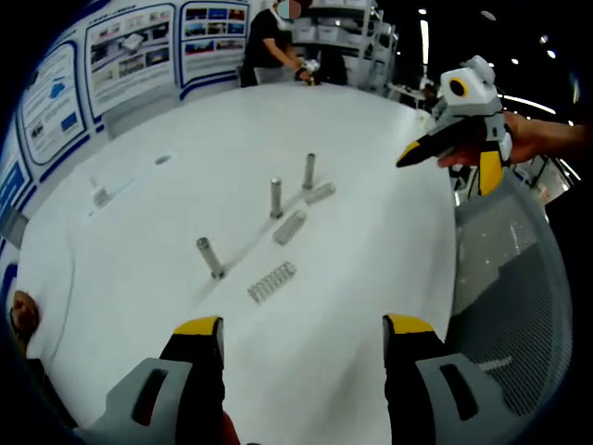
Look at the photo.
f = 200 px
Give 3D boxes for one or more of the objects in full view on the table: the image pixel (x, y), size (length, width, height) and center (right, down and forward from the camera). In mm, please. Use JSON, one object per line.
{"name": "metal rod", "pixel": [203, 244], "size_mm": [12, 10, 57], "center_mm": [-81, 37, 174]}
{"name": "metal rod", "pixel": [276, 211], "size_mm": [12, 7, 55], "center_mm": [-24, -26, 238]}

